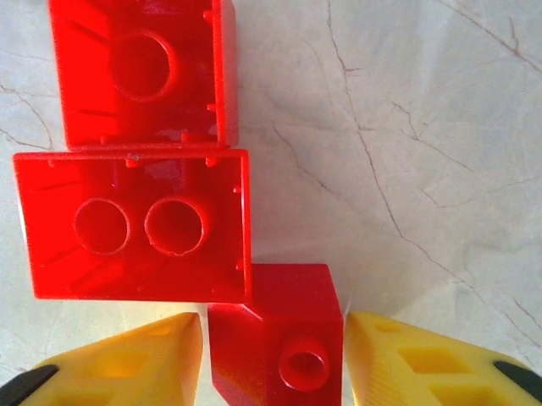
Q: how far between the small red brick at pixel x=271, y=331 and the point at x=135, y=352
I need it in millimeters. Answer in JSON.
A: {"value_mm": 29}
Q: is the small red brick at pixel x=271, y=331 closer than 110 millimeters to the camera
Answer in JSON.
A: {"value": true}
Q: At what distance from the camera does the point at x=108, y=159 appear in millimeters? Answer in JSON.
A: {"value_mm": 65}
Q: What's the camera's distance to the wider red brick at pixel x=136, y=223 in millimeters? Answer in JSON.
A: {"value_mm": 70}
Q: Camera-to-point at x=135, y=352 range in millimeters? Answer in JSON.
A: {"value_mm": 70}
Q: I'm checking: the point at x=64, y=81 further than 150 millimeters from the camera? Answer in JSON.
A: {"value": false}
